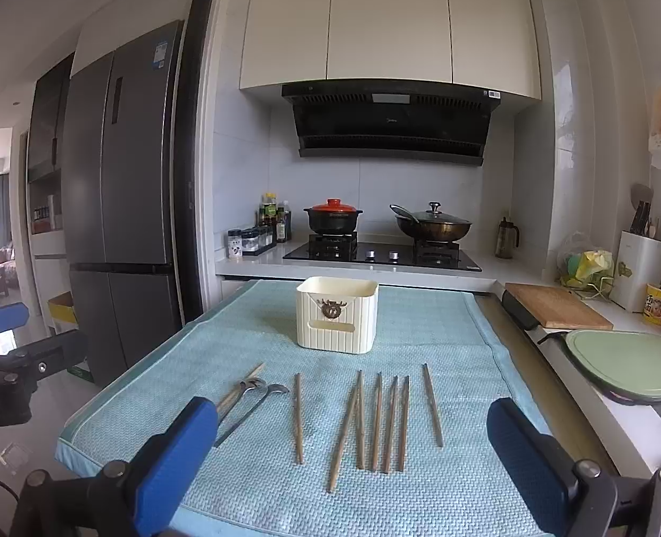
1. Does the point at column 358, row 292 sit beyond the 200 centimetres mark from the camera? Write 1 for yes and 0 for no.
0
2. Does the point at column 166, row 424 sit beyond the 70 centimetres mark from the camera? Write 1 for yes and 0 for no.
0
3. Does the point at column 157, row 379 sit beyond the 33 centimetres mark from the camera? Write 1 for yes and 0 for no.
1
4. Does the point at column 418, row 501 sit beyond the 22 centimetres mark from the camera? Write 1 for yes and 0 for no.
1
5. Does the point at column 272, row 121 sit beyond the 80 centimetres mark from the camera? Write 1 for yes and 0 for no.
1
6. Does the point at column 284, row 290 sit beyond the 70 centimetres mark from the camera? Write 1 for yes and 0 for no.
1
